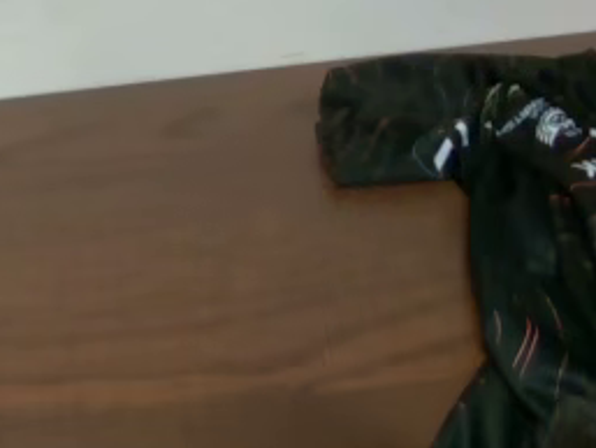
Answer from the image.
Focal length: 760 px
Query: From where the camera stands, is the point at (365,309) or the point at (198,33) closer?
Result: The point at (365,309)
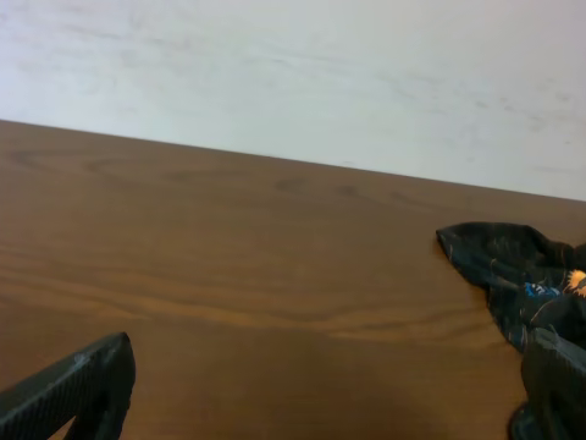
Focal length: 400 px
Query: From where the camera stands, is the point at (449,183) or the point at (255,182) closer?
Result: The point at (255,182)
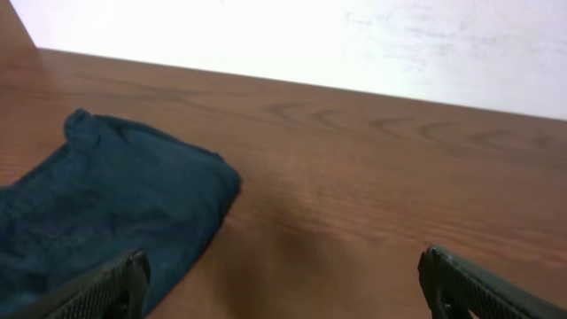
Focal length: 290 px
Query: From where the camera stands, is the point at (169,186) or the point at (312,17) closer?
Result: The point at (169,186)
